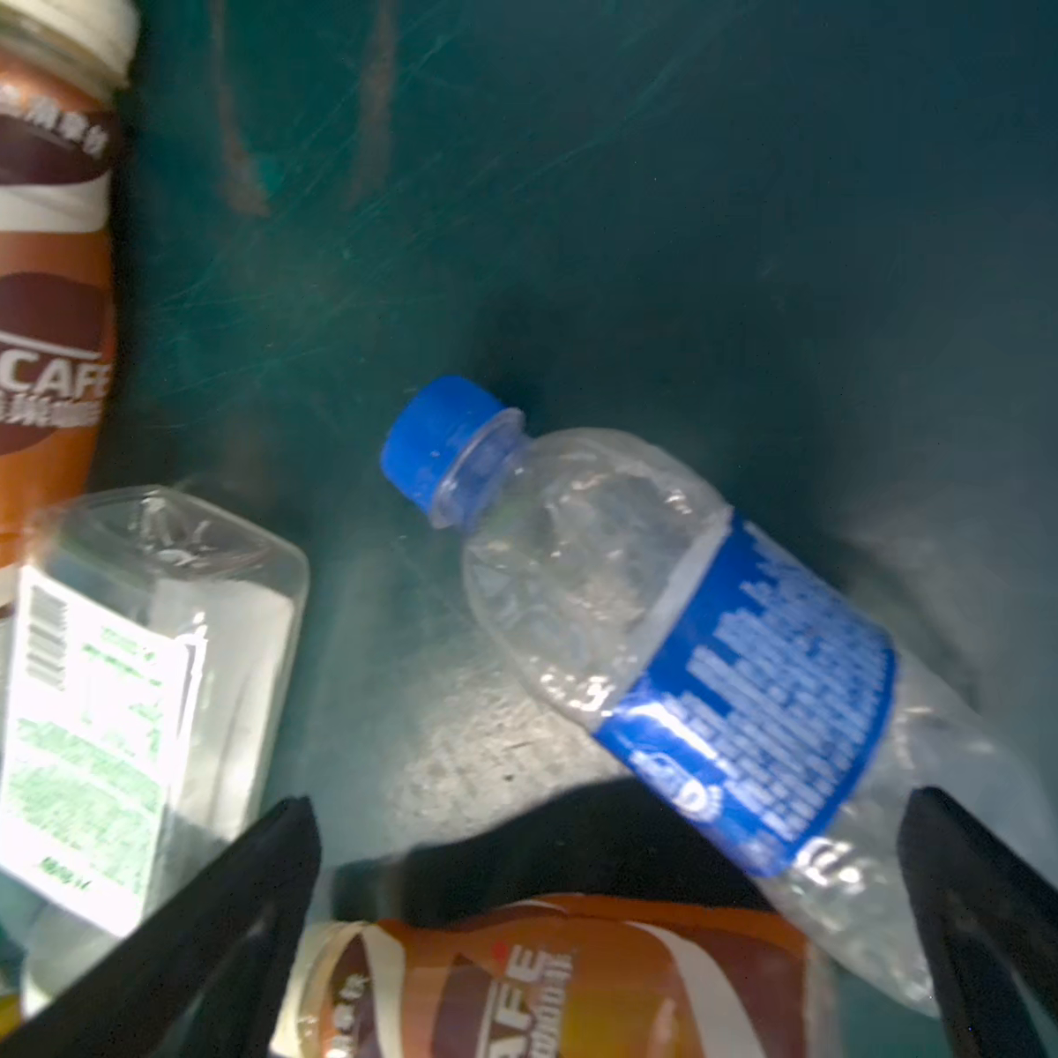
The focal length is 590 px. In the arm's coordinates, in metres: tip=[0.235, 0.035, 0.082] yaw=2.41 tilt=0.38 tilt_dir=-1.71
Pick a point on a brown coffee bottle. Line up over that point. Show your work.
Brown coffee bottle: at (566, 990)
Where the gripper would land: (609, 749)
Error right in the image ≈ -0.016 m
Error up in the image ≈ -0.078 m
Image right, in the arm's axes = (cos(yaw), sin(yaw)) = (cos(2.41), sin(2.41)) = (-0.744, 0.668)
Image up, in the arm's axes = (-sin(yaw), cos(yaw)) = (-0.668, -0.744)
Move = error right × image right + error up × image up = -0.016 × (-0.744, 0.668) + (-0.078) × (-0.668, -0.744) = (0.064, 0.047) m
Target = tip + move = (0.235, 0.035) + (0.064, 0.047) = (0.299, 0.082) m
Length of the move = √(0.064² + 0.047²) = 0.079 m
Lined up to begin with (within 0.02 m)? 0.079 ≥ 0.02, so no
